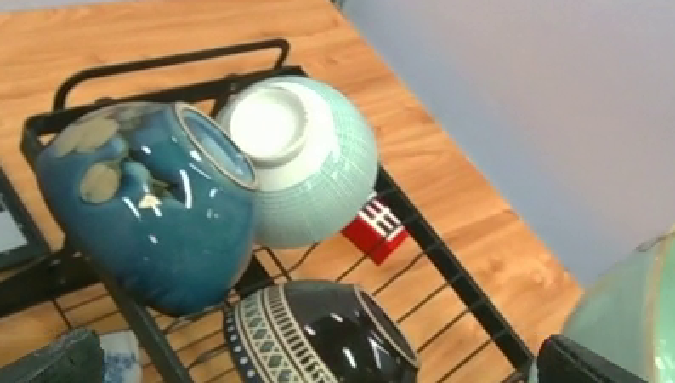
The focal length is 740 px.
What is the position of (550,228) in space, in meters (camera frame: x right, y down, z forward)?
(0.284, 0.052, 0.990)

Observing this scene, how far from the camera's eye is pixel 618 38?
87.5cm

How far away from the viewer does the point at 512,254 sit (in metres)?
0.897

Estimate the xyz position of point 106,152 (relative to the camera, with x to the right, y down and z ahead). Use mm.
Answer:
(-107, -18, 339)

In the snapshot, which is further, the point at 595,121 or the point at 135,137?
the point at 595,121

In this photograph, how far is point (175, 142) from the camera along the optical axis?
0.348m

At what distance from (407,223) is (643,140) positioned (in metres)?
0.515

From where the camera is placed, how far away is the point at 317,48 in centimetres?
100.0

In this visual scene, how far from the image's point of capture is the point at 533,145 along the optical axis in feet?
3.223

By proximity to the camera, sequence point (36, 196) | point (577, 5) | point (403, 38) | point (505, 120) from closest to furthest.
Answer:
point (36, 196)
point (577, 5)
point (505, 120)
point (403, 38)

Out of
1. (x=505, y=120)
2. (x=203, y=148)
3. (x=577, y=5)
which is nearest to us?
(x=203, y=148)

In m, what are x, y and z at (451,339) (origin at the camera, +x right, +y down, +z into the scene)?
(0.119, 0.156, 0.763)

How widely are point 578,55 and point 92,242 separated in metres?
0.732

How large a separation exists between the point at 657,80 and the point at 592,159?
0.122 m

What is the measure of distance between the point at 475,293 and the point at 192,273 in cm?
19.5

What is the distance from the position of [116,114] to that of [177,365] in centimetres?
12.5

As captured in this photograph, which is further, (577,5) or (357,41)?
(357,41)

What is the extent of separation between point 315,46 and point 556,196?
37.6 cm

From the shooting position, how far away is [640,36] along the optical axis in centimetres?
85.8

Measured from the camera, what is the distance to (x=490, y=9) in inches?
38.58

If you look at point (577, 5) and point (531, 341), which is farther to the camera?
point (577, 5)

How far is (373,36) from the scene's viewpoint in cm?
112.3

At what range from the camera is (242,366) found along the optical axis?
324 mm
